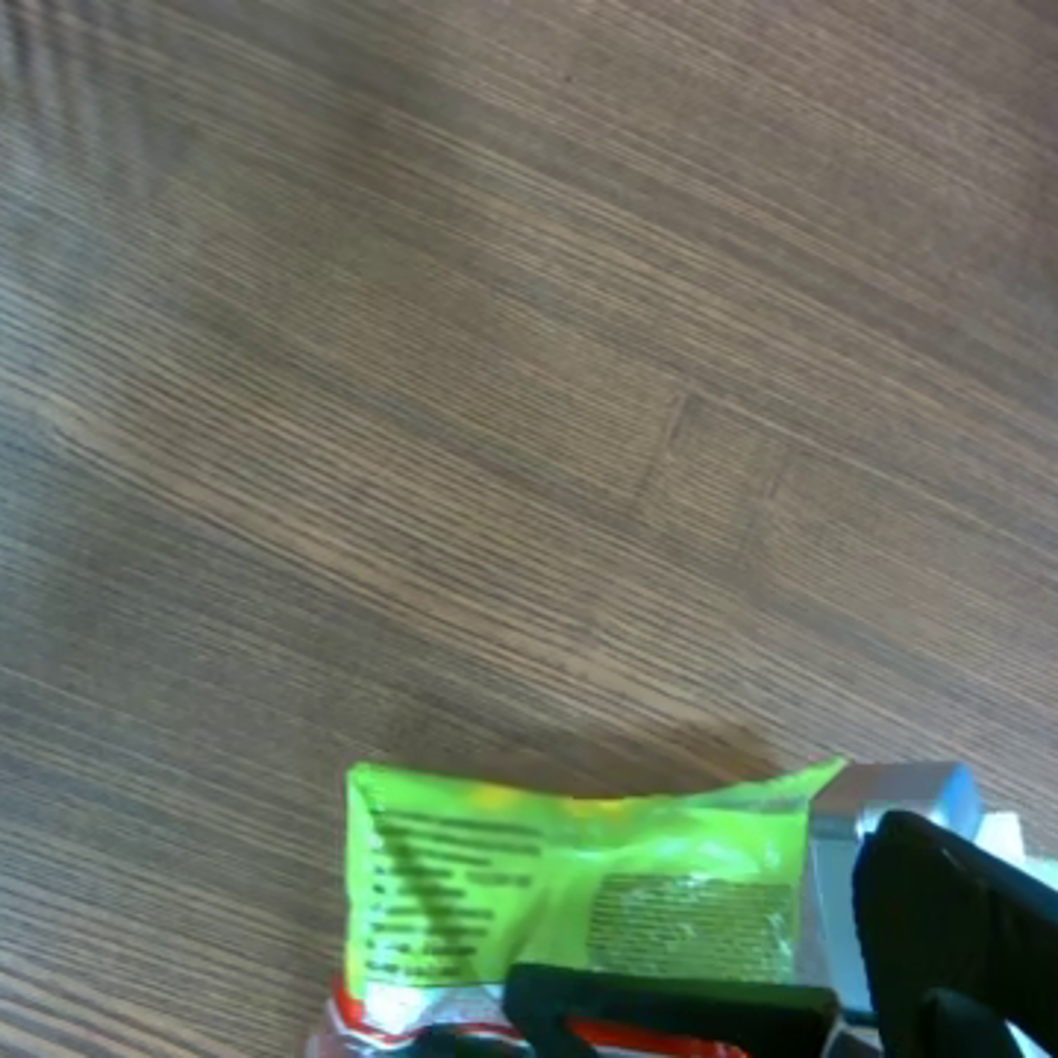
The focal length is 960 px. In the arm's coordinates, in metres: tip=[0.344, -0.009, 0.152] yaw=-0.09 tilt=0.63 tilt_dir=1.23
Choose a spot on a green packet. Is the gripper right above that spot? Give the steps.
Green packet: at (506, 877)
Where the gripper would land: (278, 746)
Error right in the image ≈ 0.060 m
Error up in the image ≈ -0.034 m
Image right, in the arm's axes = (cos(yaw), sin(yaw)) = (cos(-0.09), sin(-0.09)) = (0.996, -0.090)
Image up, in the arm's axes = (-sin(yaw), cos(yaw)) = (0.090, 0.996)
Move = error right × image right + error up × image up = 0.060 × (0.996, -0.090) + (-0.034) × (0.090, 0.996) = (0.057, -0.039) m
New position = tip + move = (0.344, -0.009) + (0.057, -0.039) = (0.401, -0.048) m
Length of the move = √(0.057² + (-0.039)²) = 0.069 m
Lined up (within 0.02 m)? 0.069 ≥ 0.02, so no
